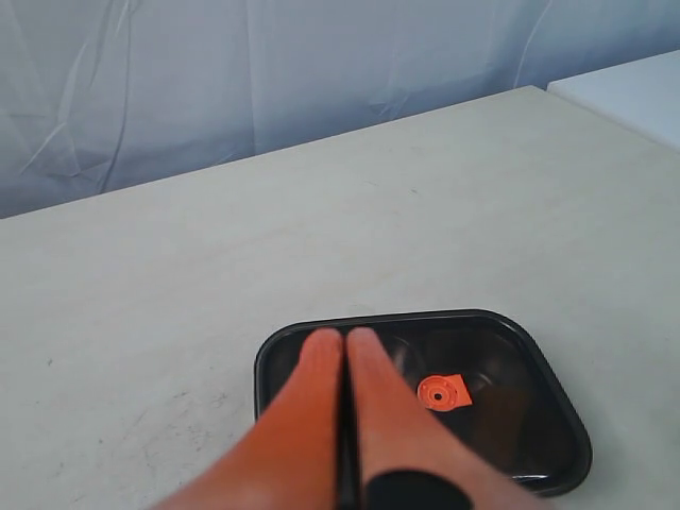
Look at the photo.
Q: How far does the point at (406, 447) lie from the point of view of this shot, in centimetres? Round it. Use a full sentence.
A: As far as I can tell, the point at (406, 447) is 7 centimeters from the camera.
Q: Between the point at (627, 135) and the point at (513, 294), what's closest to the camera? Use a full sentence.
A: Of the point at (627, 135) and the point at (513, 294), the shallower in depth is the point at (513, 294).
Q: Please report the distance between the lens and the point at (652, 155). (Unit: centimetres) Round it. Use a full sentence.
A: The distance from the camera to the point at (652, 155) comes out to 83 centimeters.
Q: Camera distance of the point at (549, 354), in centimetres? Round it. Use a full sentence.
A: The z-distance from the camera to the point at (549, 354) is 50 centimeters.
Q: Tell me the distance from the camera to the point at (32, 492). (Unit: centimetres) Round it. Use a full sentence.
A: The distance from the camera to the point at (32, 492) is 37 centimeters.
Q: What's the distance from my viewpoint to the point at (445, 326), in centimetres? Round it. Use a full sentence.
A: The depth of the point at (445, 326) is 44 centimeters.
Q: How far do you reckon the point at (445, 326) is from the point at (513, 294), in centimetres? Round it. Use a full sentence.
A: The real-world distance between the point at (445, 326) and the point at (513, 294) is approximately 15 centimeters.
